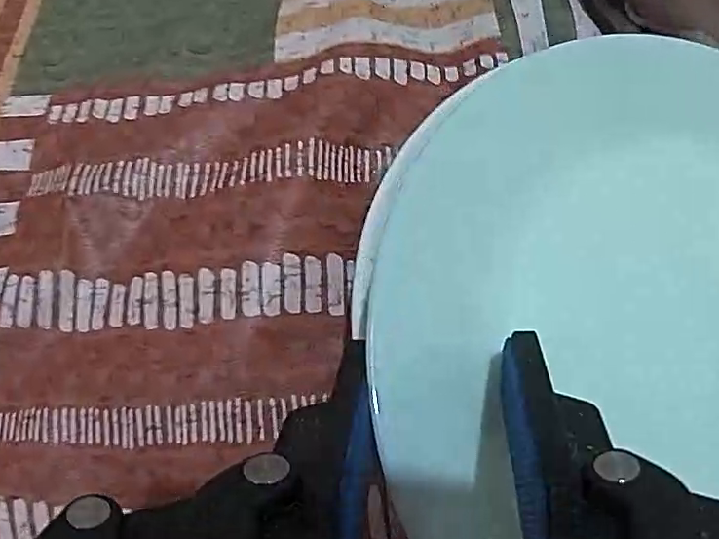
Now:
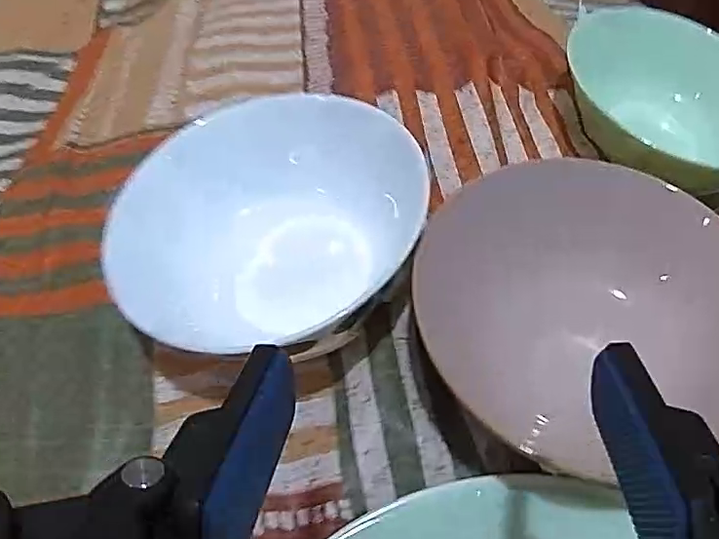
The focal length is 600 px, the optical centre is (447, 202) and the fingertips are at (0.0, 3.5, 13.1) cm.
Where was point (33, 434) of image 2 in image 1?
[126, 16]
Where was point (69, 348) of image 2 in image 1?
out of view
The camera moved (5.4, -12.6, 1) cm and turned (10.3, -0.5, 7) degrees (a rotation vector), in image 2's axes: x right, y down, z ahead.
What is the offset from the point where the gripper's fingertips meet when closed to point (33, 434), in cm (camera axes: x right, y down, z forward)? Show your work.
Match in image 1: (126, 16)
Lens distortion: too large to triangulate
Depth ≈ 20.6 cm
Right of the camera ≈ -18.5 cm
Down from the camera ≈ 10.4 cm
Offset = (right, down, depth) - fingertips = (-18.5, 10.4, 20.6) - (0.0, 3.5, 13.1) = (-18.5, 6.9, 7.5) cm
Between the fingers? no
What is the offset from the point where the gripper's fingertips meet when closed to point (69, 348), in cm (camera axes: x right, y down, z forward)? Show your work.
Match in image 1: out of view, so can't triangulate
Depth ≈ 23.4 cm
Right of the camera ≈ -17.7 cm
Down from the camera ≈ 6.8 cm
Offset = (right, down, depth) - fingertips = (-17.7, 6.8, 23.4) - (0.0, 3.5, 13.1) = (-17.7, 3.3, 10.3) cm
Between the fingers? no
